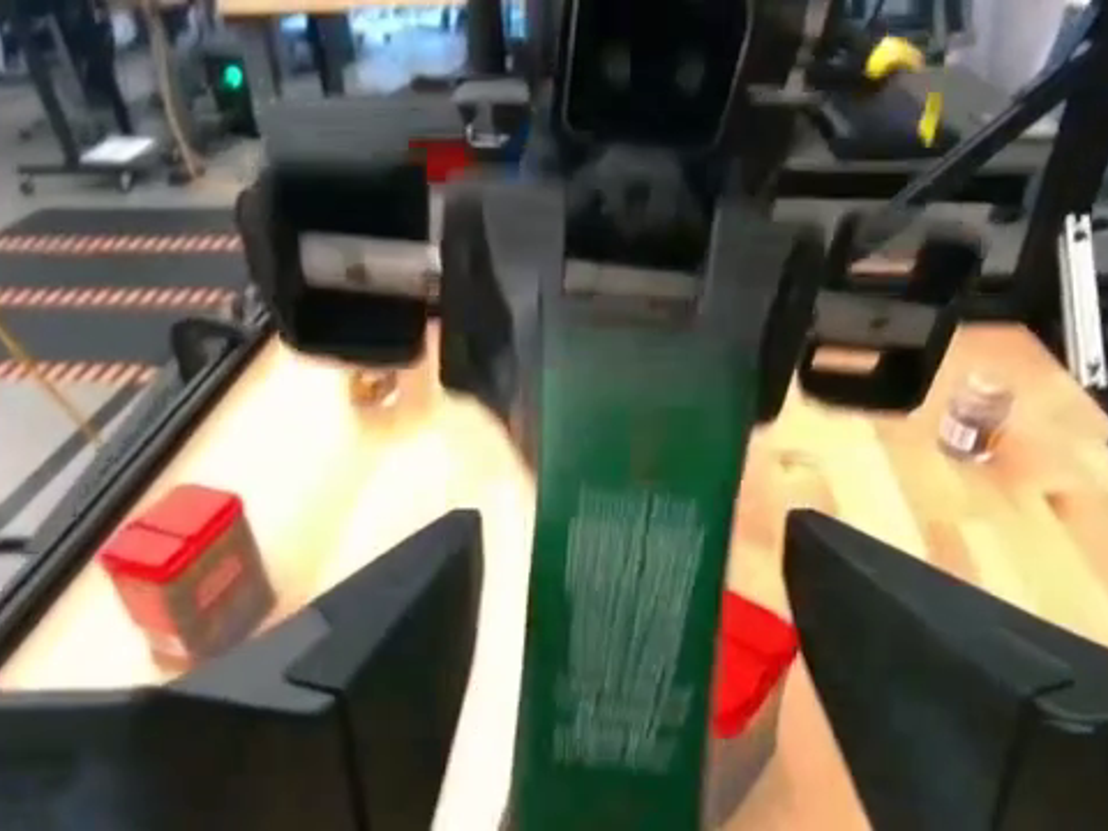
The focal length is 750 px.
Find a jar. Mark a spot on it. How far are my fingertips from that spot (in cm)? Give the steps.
Where the fingertips would meet: pixel (631, 553), depth ≈ 11.0 cm
Jar: pixel (979, 405), depth ≈ 51.6 cm
Forward = object depth − fingertip depth = 51.6 − 11.0 = 40.6 cm
Right of the fingertips ≈ 28.0 cm
Down from the fingertips ≈ -3.1 cm
Straight-line distance = √(forward² + right² + down²) = √(40.6² + 28.0² + (-3.1)²) = 49.4 cm
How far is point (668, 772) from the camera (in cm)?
10.1
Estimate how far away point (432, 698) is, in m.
0.080
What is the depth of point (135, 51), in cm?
424.1
